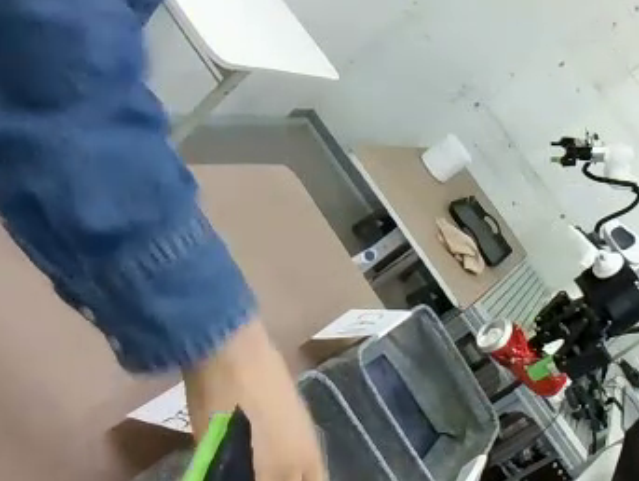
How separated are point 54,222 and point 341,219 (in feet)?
10.334

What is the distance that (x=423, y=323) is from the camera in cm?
98.2

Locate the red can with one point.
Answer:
(507, 351)

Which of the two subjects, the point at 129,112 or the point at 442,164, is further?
the point at 442,164

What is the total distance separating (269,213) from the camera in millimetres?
1025

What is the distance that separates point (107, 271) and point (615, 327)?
0.624 metres

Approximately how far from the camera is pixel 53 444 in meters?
0.517

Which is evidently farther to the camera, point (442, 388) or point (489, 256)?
point (489, 256)

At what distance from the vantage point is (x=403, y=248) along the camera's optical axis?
6.843ft

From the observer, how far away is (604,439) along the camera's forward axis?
2.015 meters

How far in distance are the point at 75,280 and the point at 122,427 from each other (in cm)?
26.9

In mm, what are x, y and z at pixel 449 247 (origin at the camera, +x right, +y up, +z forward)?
(399, -19, 2046)

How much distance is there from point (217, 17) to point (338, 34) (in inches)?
82.25

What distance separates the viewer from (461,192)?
8.099ft

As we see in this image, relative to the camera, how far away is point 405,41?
3.600m

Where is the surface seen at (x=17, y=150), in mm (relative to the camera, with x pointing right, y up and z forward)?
(-159, 48, 330)

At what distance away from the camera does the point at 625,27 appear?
10.030 ft

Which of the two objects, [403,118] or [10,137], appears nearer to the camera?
[10,137]
